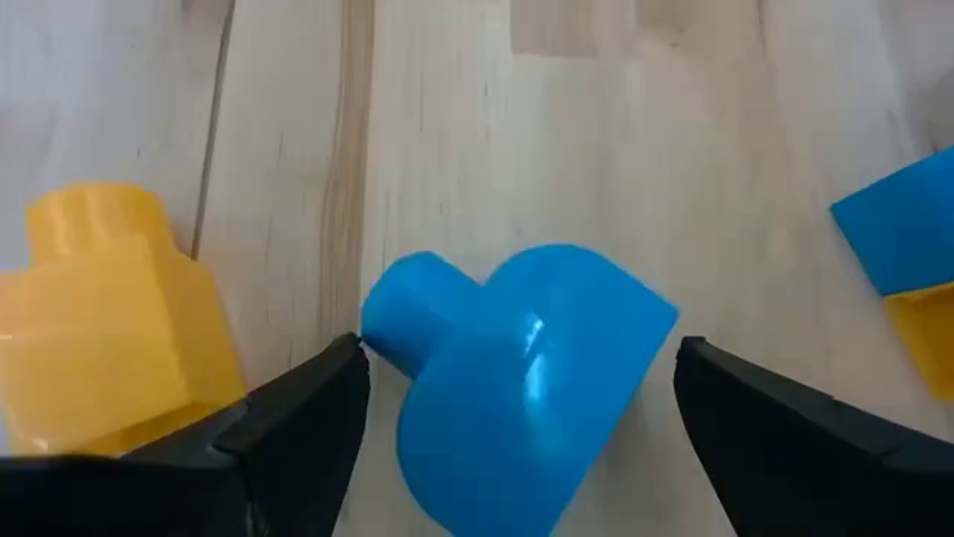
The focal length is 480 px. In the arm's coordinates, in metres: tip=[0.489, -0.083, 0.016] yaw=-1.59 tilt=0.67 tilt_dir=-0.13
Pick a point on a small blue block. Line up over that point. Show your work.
Small blue block: pixel (513, 366)
Going straight down, the gripper lands at: (525, 357)
Offset right in the picture ≈ -0.007 m
Offset up in the picture ≈ -0.004 m
Picture right, in the arm's axes = (cos(yaw), sin(yaw)) = (cos(-1.59), sin(-1.59)) = (-0.019, -1.000)
Picture up, in the arm's axes = (-sin(yaw), cos(yaw)) = (1.000, -0.019)
Move = offset right × picture right + offset up × picture up = -0.007 × (-0.019, -1.000) + (-0.004) × (1.000, -0.019) = (-0.004, 0.007) m
New position = tip + move = (0.489, -0.083) + (-0.004, 0.007) = (0.485, -0.076) m
Length of the move = √((-0.004)² + 0.007²) = 0.008 m
Already lined up (within 0.02 m)? 0.008 < 0.02, so yes
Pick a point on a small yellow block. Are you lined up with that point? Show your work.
Small yellow block: pixel (103, 322)
Going straight down, the gripper lands at: (525, 357)
Offset right in the picture ≈ -0.085 m
Offset up in the picture ≈ 0.003 m
Picture right, in the arm's axes = (cos(yaw), sin(yaw)) = (cos(-1.59), sin(-1.59)) = (-0.019, -1.000)
Picture up, in the arm's axes = (-sin(yaw), cos(yaw)) = (1.000, -0.019)
Move = offset right × picture right + offset up × picture up = -0.085 × (-0.019, -1.000) + 0.003 × (1.000, -0.019) = (0.005, 0.085) m
New position = tip + move = (0.489, -0.083) + (0.005, 0.085) = (0.494, 0.002) m
Length of the move = √(0.005² + 0.085²) = 0.085 m
Lined up (within 0.02 m)? 0.085 ≥ 0.02, so no
